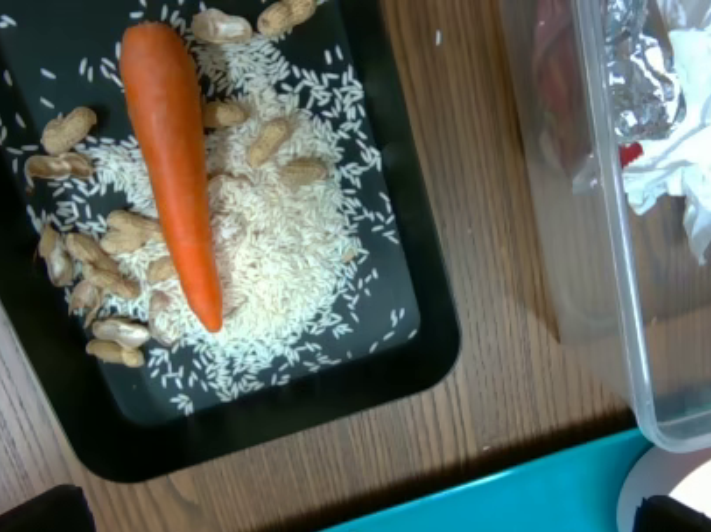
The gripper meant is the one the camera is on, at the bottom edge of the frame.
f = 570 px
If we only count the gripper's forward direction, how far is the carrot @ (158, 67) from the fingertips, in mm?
Around 177 mm to go.

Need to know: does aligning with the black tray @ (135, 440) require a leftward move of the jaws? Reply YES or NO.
YES

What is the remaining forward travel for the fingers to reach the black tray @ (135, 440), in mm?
162 mm or so.

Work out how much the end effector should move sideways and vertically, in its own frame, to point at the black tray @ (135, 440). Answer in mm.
It's 117 mm to the left and 112 mm down in the gripper's frame.

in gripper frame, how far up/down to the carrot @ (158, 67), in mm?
The gripper's vertical error to the carrot @ (158, 67), expressed in its own frame, is 62 mm up.

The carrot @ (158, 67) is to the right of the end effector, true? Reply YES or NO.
NO

